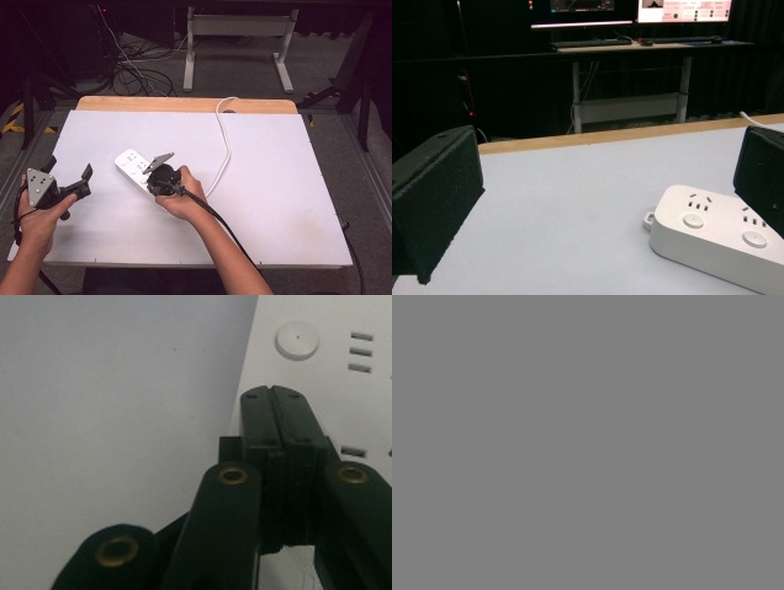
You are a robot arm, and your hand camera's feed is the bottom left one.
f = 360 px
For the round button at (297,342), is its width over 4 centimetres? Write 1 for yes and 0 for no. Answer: 0
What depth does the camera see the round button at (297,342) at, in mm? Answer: 126 millimetres
